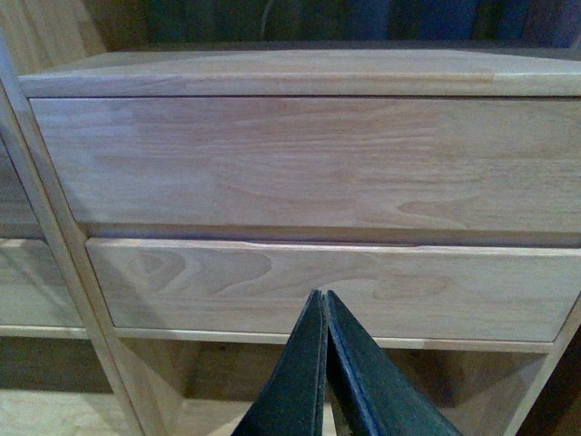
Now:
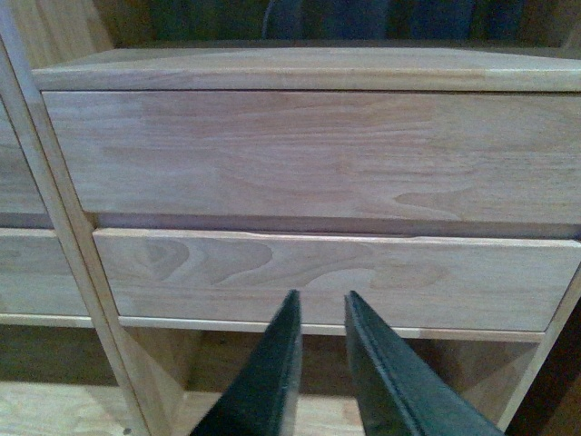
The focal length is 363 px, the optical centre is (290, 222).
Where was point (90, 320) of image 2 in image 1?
[84, 331]
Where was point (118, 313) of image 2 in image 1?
[113, 324]
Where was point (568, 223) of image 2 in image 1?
[578, 232]
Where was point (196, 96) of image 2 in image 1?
[190, 103]
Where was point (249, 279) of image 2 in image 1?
[247, 289]
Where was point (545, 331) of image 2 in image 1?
[553, 341]
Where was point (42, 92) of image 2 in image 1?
[29, 99]
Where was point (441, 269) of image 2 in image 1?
[446, 279]
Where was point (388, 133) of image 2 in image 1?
[392, 141]
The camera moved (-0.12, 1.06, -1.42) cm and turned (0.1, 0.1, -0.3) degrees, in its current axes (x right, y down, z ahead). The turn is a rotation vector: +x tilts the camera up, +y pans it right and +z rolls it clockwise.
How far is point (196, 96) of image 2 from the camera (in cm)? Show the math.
Same point in image 1: (190, 103)
Lens distortion: small
Without the rotation = (190, 103) rotated by (-0.1, -0.1, 0.3) degrees = (190, 103)
Shift in y = 103 - 96 = 7 px, too small to triangulate
Depth ≈ 32.8 cm
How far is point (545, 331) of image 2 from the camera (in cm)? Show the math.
Same point in image 1: (553, 341)
Lens distortion: small
Without the rotation = (553, 341) rotated by (-0.1, -0.1, 0.3) degrees = (552, 343)
Shift in y = 343 - 331 = 12 px
Pixels from centre = 343 - 222 = 121 px
Depth = (focal length × move down - pixels from centre × move ahead) / shift = (363 × 1.06 - 121 × (-1.42)) / 12 = (384.78 - (-171.82)) / 12 = 556.6 / 12 = 46.4 cm
